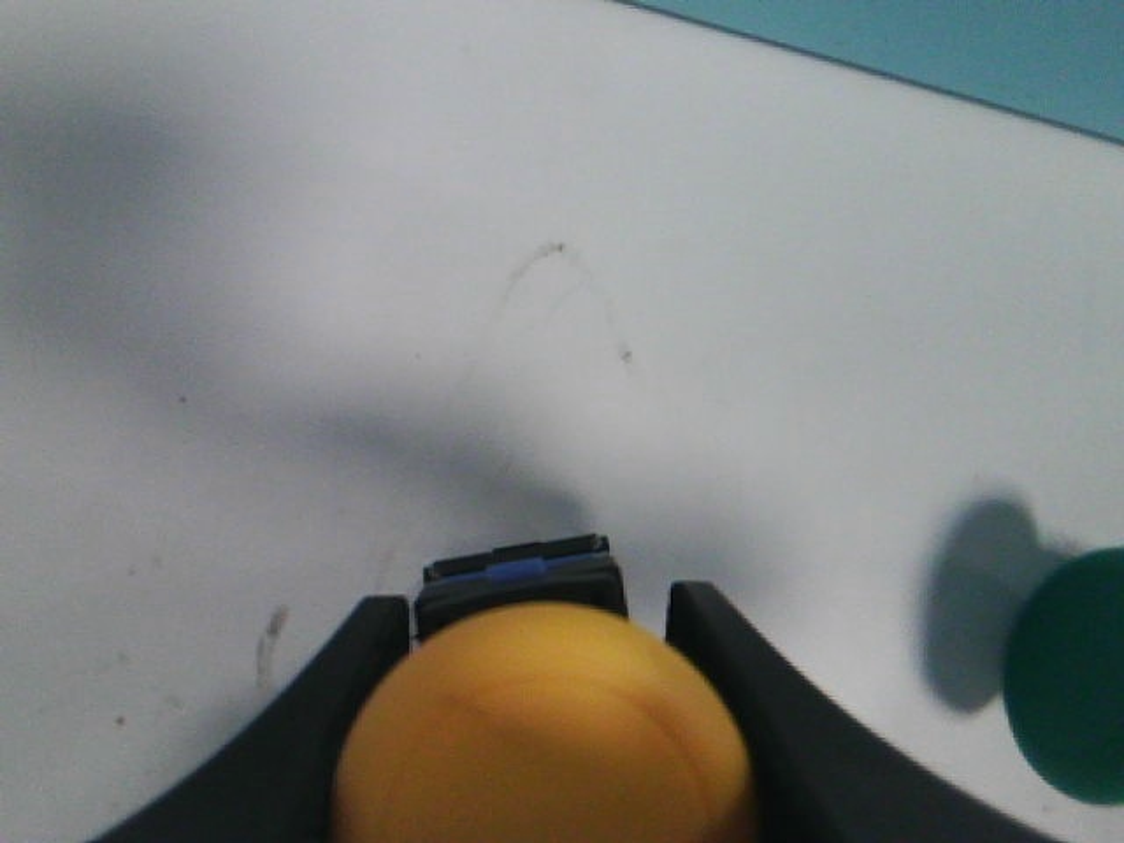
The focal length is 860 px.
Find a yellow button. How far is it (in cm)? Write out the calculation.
Location: (547, 727)
Endpoints: (355, 722), (734, 722)
Span in pixels = 734 − 355 = 379 px
Real span ≈ 3.3 cm
Distance from the camera = focal length × real span ÷ span in pixels = 860 × 3.3 ÷ 379 = 7.5 cm
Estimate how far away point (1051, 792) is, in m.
0.151
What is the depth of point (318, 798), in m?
0.069
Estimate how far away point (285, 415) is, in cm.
15.4
